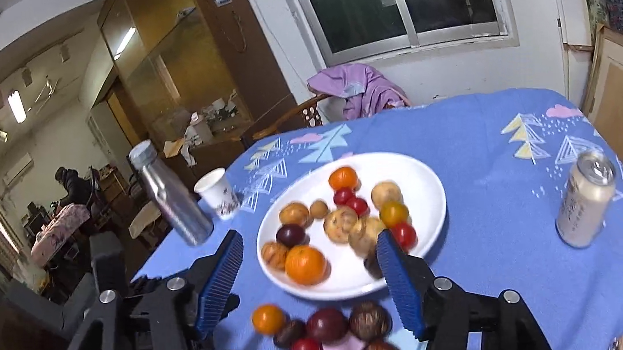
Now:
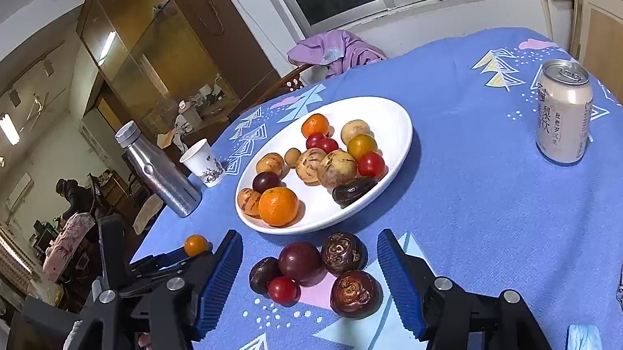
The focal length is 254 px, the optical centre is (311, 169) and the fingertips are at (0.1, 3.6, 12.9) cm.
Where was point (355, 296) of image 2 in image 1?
out of view
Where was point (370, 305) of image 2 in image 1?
out of view
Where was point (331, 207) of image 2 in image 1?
[360, 275]
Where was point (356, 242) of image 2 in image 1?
[384, 314]
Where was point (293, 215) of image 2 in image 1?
[320, 276]
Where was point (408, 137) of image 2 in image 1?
[442, 211]
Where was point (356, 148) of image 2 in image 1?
[390, 216]
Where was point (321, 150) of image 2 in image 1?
[352, 210]
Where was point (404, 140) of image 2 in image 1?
[438, 214]
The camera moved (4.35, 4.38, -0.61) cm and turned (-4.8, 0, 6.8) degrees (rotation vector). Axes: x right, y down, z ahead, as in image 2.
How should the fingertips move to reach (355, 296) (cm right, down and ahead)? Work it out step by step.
Same point in image 1: out of view, so can't triangulate
Depth by eye: about 17.8 cm
Right of the camera: about 3.5 cm
Down from the camera: about 10.0 cm
Offset = (right, down, depth) - fingertips = (3.5, 10.0, 17.8) - (0.1, 3.6, 12.9) = (3.4, 6.4, 4.9) cm
Would closing now pinch that exact spot? no
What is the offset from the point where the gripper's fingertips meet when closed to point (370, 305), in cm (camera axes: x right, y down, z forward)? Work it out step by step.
Same point in image 1: out of view, so can't triangulate
Depth by eye: about 17.2 cm
Right of the camera: about 4.6 cm
Down from the camera: about 10.6 cm
Offset = (right, down, depth) - fingertips = (4.6, 10.6, 17.2) - (0.1, 3.6, 12.9) = (4.5, 7.0, 4.3) cm
Would closing now pinch that exact spot? no
